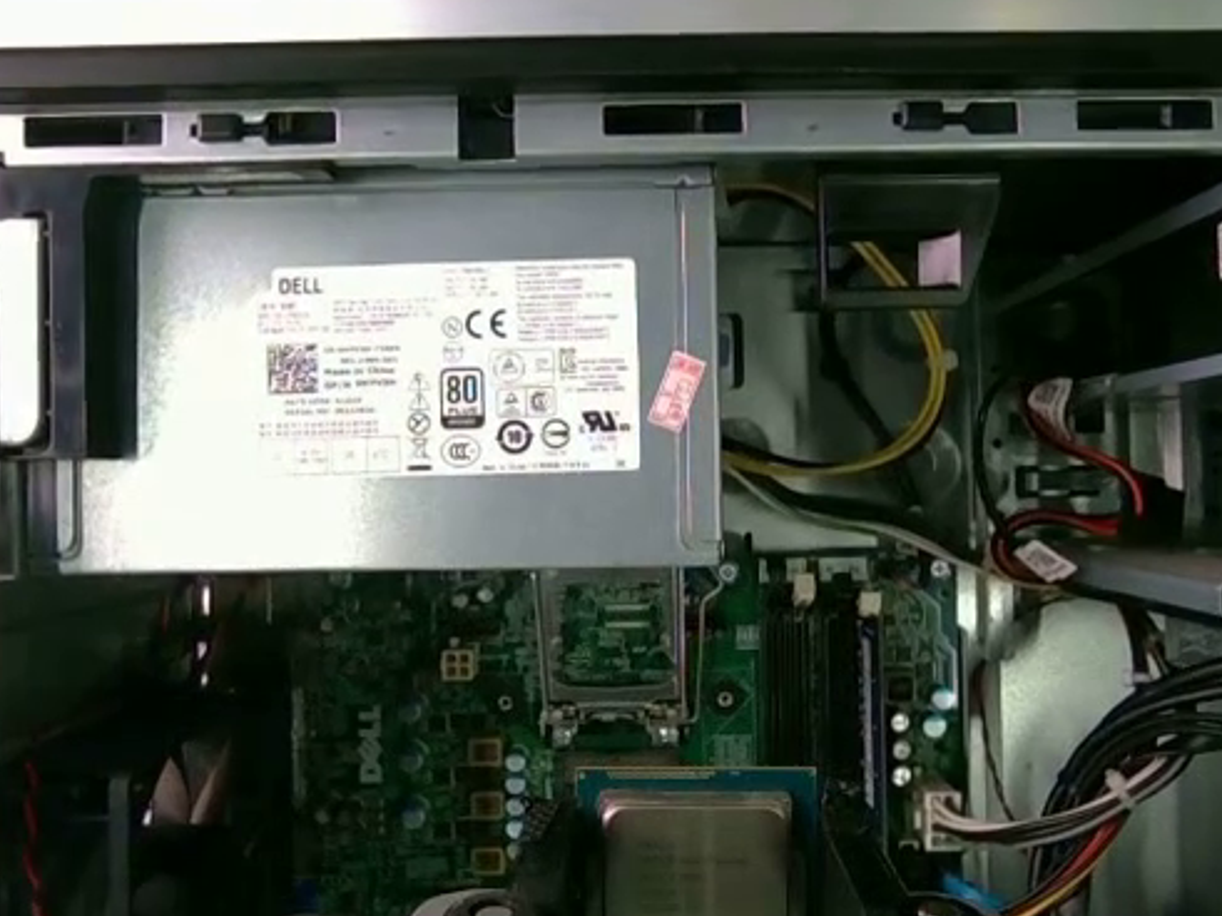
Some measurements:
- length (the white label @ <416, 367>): 0.075 m
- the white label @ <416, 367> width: 0.042 m
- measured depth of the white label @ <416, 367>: 0.197 m
